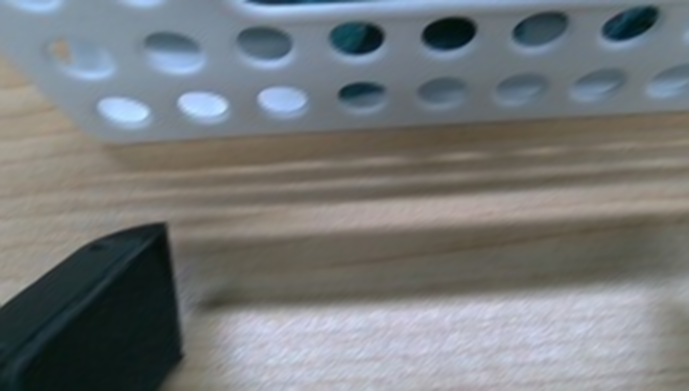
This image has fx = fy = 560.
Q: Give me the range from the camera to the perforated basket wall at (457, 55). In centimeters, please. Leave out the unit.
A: 8.9
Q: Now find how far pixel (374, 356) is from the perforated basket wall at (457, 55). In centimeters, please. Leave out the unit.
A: 5.2
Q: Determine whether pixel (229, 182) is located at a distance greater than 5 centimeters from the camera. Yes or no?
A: yes
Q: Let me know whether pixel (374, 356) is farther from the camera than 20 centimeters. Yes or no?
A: no
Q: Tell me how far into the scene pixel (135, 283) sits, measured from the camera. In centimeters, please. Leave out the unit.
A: 7.5
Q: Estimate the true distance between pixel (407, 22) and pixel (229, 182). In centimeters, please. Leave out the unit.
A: 5.0
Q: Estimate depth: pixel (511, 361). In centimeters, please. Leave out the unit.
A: 9.2
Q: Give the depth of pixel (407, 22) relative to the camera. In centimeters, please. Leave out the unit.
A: 8.1
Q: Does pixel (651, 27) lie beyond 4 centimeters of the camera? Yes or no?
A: yes
